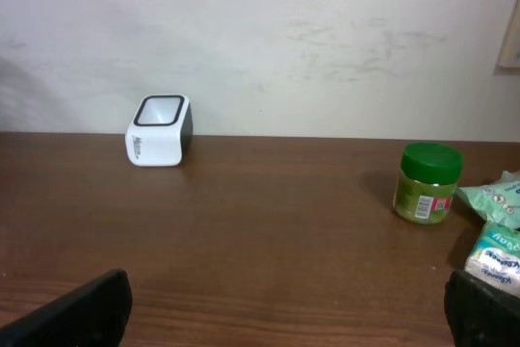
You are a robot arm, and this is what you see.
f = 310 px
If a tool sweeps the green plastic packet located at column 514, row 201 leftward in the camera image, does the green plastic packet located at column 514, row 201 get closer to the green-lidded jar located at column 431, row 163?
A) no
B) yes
B) yes
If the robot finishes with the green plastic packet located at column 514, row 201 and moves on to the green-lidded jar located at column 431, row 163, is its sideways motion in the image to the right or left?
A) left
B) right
A) left
